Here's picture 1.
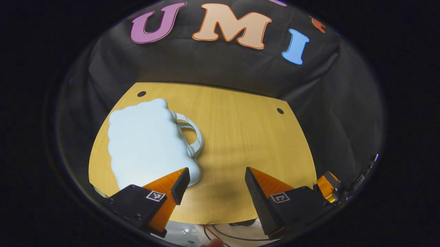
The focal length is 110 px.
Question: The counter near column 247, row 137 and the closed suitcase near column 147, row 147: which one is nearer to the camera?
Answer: closed suitcase

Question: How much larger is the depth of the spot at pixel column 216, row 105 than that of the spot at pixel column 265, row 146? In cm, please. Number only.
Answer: 9.6

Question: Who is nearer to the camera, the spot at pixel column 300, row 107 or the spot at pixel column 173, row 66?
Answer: spot at pixel column 173, row 66

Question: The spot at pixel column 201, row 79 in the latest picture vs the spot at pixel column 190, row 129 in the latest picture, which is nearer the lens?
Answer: spot at pixel column 190, row 129 in the latest picture

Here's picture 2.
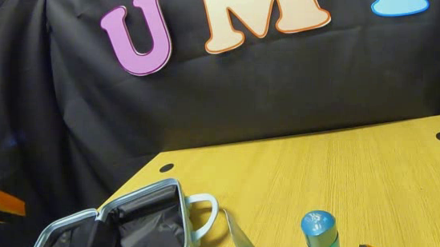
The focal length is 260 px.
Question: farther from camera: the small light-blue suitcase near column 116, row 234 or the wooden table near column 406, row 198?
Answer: small light-blue suitcase

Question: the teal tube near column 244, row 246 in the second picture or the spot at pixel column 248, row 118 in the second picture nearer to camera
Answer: teal tube near column 244, row 246 in the second picture

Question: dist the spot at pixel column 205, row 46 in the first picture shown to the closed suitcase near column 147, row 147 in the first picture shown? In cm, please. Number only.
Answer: 51.0

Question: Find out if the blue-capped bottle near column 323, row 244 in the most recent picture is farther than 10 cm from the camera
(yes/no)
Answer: yes

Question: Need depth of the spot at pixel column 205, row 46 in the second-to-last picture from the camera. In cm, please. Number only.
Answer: 37.4

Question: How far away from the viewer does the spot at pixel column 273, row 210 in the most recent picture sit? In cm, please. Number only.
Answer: 48.1

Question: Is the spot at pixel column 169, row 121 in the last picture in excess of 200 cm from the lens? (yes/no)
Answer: no

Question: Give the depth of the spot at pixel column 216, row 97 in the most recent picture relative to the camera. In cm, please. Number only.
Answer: 82.8

